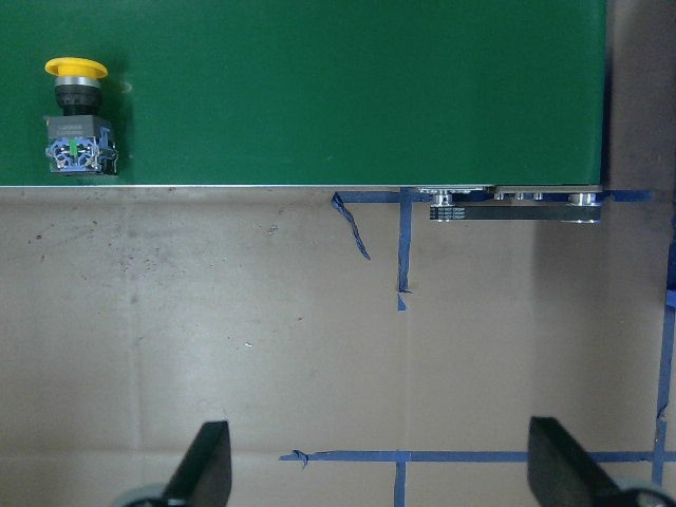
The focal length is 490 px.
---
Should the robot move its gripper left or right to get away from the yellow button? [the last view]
right

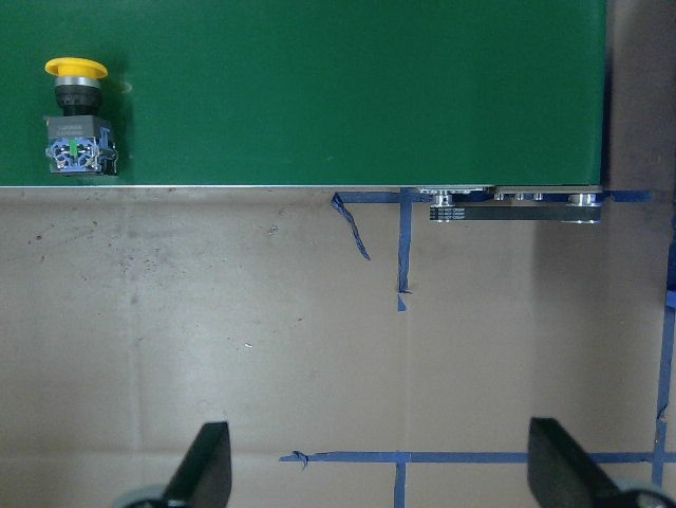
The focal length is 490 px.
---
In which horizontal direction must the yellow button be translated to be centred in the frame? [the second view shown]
right

